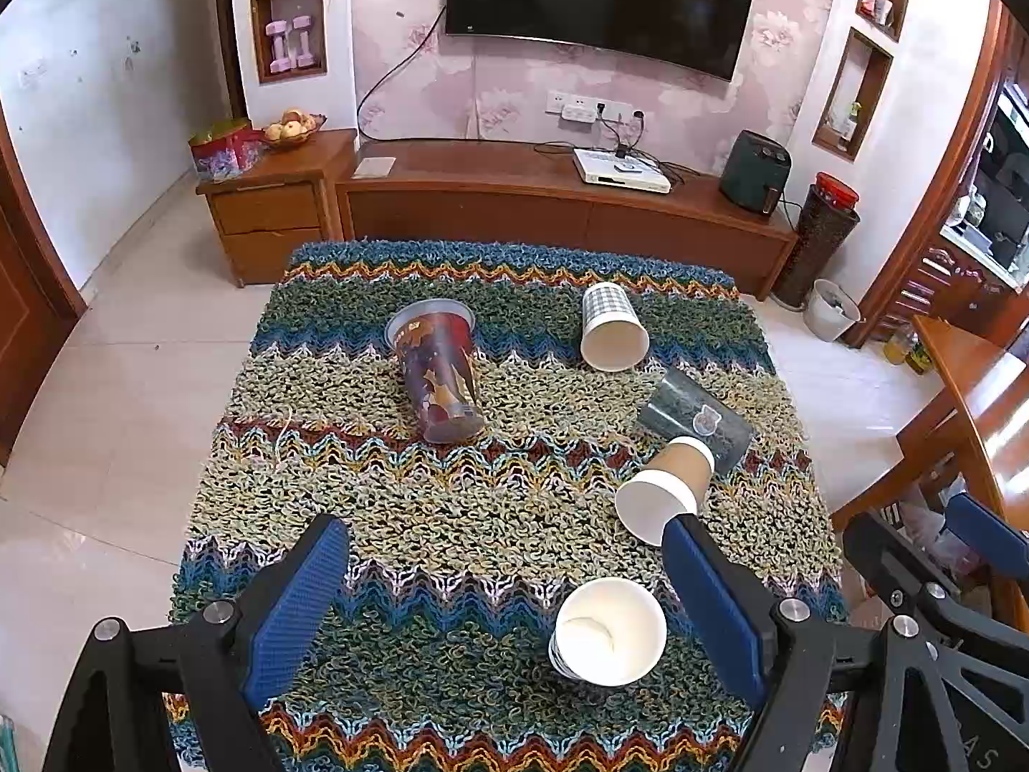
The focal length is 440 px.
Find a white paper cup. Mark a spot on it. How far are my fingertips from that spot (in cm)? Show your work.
Where the fingertips would meet: at (503, 509), depth: about 13.1 cm
White paper cup: at (616, 340), depth: about 46.4 cm
Ahead = object depth - fingertip depth = 46.4 - 13.1 = 33.3 cm
Right of the fingertips: about 12.3 cm
Down from the fingertips: about -9.5 cm
Total distance = sqrt(ahead^2 + right^2 + down^2) = sqrt(33.3^2 + 12.3^2 + (-9.5)^2) = 36.7 cm
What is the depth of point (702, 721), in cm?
27.3
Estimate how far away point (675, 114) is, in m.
1.53
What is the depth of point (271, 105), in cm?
139.9
